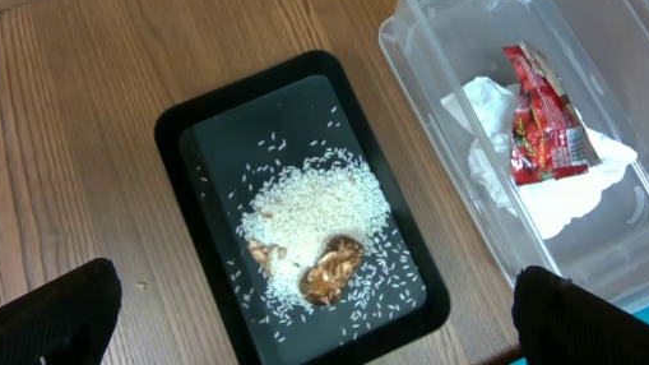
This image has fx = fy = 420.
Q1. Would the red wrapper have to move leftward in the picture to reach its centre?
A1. Yes

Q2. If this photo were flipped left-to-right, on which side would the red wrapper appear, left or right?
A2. Left

